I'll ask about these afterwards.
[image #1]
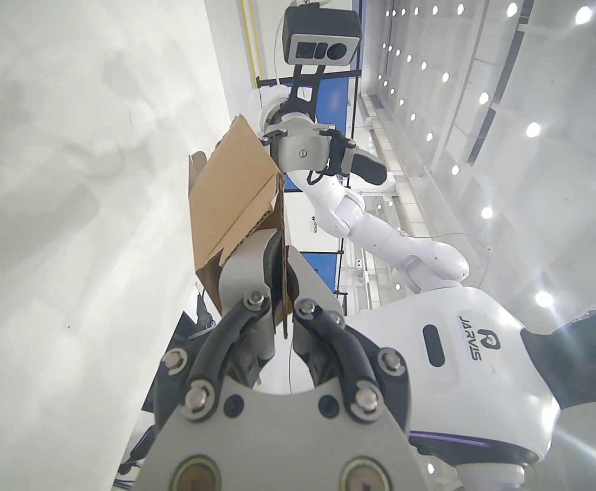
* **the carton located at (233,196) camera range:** 11.3 centimetres.
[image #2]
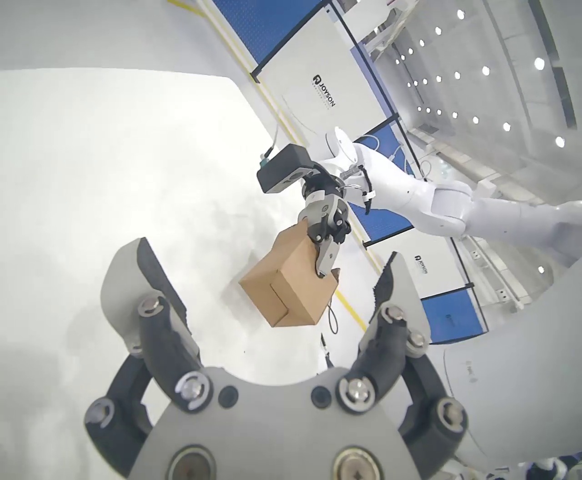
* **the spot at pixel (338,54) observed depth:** 231.8 centimetres.
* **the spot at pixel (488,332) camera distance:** 38.6 centimetres.
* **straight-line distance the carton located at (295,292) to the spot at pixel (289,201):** 41.0 centimetres.
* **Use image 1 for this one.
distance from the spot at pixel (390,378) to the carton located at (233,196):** 10.0 centimetres.
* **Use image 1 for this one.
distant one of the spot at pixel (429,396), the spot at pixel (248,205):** The spot at pixel (429,396).
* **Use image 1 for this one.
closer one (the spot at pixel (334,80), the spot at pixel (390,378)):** The spot at pixel (390,378).
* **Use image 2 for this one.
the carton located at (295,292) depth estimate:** 23.9 centimetres.
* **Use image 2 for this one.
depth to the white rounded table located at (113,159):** 25.1 centimetres.
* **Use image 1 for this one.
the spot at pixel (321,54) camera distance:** 19.7 centimetres.
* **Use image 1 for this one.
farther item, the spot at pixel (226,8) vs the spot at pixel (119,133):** The spot at pixel (226,8).
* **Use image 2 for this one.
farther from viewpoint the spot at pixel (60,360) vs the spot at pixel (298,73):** The spot at pixel (298,73).
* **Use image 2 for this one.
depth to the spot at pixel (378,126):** 256.5 centimetres.
